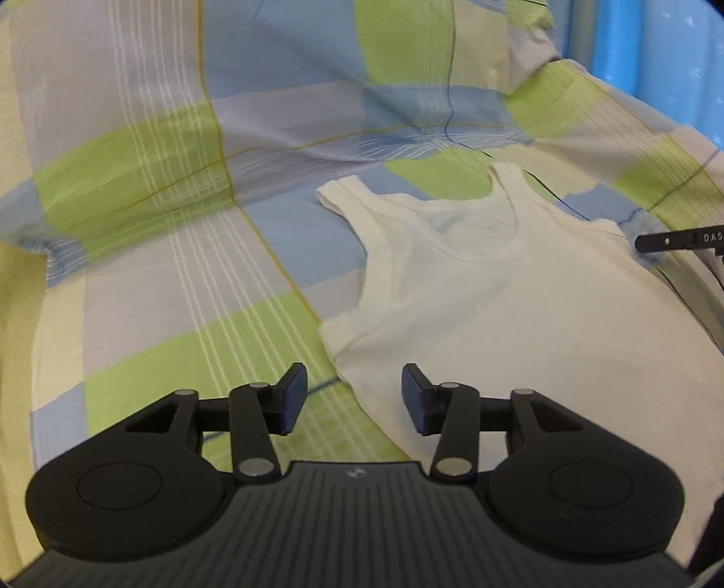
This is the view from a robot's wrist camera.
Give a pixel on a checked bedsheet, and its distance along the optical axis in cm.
x=149, y=235, 26.7cm
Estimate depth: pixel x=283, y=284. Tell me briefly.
Maybe 23.0cm.
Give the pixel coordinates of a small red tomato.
I can't find the small red tomato in this picture.
